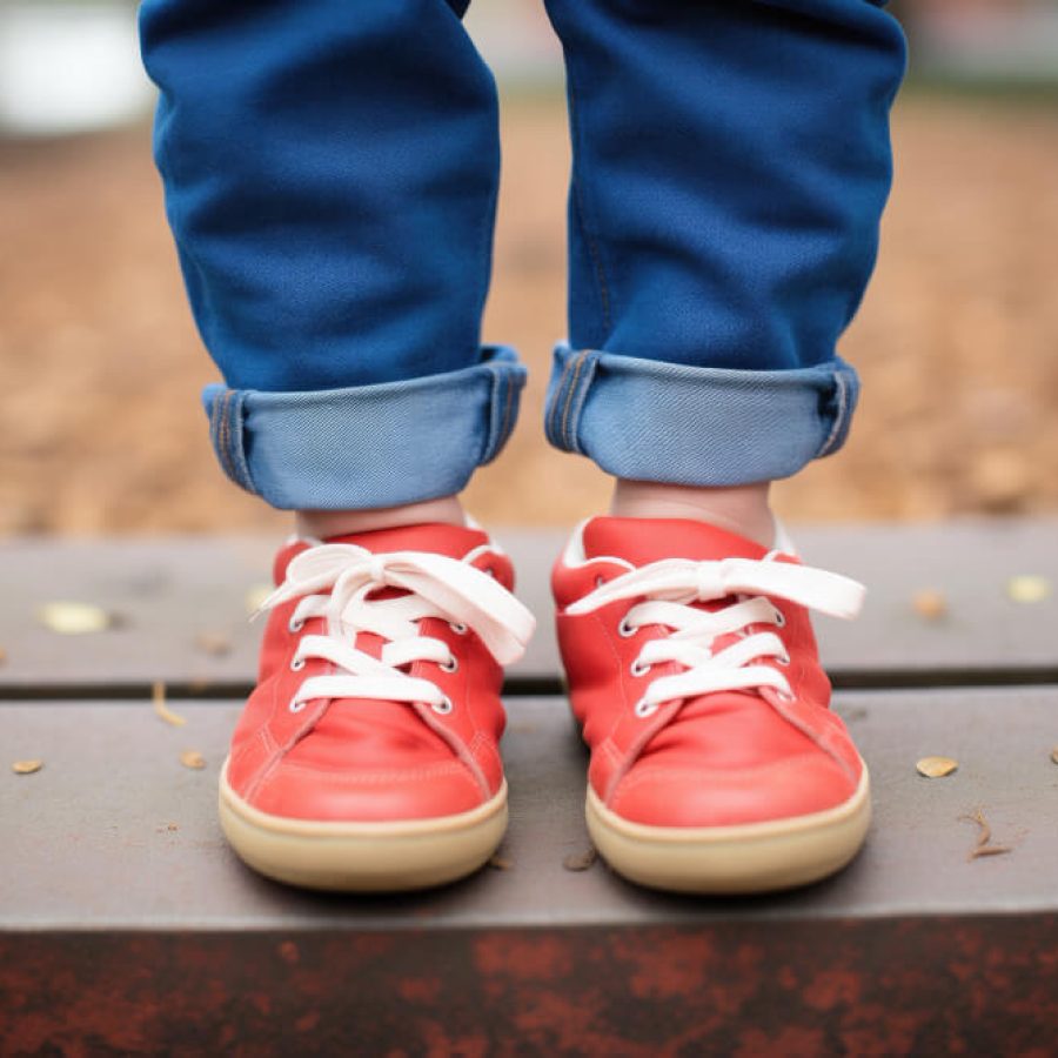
Question: Estimate the distance that separates the cream rubber sole at pixel (361, 846) and the white shoelace at pixel (717, 623). In inches, please. Format: JSON
Answer: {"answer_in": 4.1}

Question: Could you estimate how far the sneaker toe cap at pixel (732, 792) is from the camera? In inches, please. Format: JSON
Answer: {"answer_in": 16.7}

Question: How much distance lies between the light blue denim cuff at pixel (367, 435) and the red sneaker at pixel (708, 705), point to point? In inches, please. Format: JSON
Answer: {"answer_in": 4.4}

Question: Not the pixel distance, the real one: how far is the sneaker toe cap at pixel (732, 792) from the spot at (489, 715)? In inches, please. Format: JSON
Answer: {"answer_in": 3.0}

Question: I want to know how far the spot at (723, 51) is from the camera. In inches, please. Format: JSON
Answer: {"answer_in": 18.5}

Question: Tell me the distance from the viewpoint to the red sneaker at pixel (708, 705). In inches, please. Format: JSON
Answer: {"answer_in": 17.7}

Question: Not the pixel distance, the real one: how far is the spot at (723, 51) from the spot at (413, 208)? In inches, please. Format: JSON
Answer: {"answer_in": 3.4}

